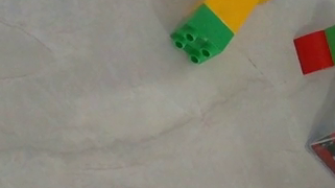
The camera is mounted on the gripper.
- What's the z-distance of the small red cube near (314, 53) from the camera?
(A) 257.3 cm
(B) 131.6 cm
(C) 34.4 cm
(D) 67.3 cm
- C
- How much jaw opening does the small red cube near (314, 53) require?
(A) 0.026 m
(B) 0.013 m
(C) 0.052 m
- A
